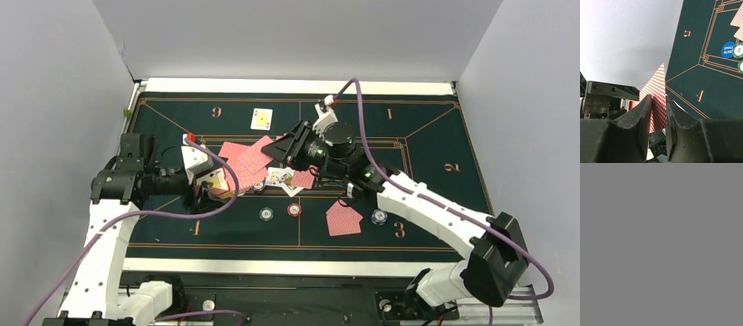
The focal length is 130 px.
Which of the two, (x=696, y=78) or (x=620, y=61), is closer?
(x=696, y=78)

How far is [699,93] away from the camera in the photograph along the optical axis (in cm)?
47.4

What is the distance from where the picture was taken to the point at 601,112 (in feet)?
0.857

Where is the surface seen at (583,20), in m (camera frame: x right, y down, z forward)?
(-0.312, -0.246, 0.527)

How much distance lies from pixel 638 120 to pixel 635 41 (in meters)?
0.605

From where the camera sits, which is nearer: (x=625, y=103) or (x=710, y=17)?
(x=625, y=103)

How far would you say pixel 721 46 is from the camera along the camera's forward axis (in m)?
0.407

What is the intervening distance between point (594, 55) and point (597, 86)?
1.328 feet

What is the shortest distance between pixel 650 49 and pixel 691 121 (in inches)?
24.79

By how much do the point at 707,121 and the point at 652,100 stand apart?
0.113 meters

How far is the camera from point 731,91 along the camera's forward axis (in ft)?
1.199

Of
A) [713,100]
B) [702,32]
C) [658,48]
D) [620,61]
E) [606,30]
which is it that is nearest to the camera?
[713,100]

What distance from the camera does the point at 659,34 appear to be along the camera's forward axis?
0.668 metres

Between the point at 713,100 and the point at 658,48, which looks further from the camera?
the point at 658,48

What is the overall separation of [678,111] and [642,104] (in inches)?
1.21

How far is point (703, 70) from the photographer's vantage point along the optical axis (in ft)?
1.531

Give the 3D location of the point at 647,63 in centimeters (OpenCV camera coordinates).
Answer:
(-7.3, -9.2, 69.1)

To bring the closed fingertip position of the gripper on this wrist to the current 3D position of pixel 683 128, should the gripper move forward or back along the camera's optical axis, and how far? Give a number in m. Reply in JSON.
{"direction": "back", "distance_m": 0.108}

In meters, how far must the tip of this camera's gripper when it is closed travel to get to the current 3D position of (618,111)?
0.171

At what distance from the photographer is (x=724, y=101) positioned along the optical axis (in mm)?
383

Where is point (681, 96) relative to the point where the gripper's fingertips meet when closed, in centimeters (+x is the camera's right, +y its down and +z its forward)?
(8.9, 4.3, 41.8)

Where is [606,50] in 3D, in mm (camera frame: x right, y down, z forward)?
(-246, -140, 596)

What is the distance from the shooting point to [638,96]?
0.848ft

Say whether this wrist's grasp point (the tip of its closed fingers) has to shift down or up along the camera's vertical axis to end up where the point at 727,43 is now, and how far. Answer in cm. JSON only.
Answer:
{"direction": "up", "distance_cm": 12.9}

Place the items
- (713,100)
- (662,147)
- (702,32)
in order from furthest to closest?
(702,32)
(662,147)
(713,100)

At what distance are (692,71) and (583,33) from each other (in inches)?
18.41

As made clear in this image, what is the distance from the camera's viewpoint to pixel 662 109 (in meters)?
0.118
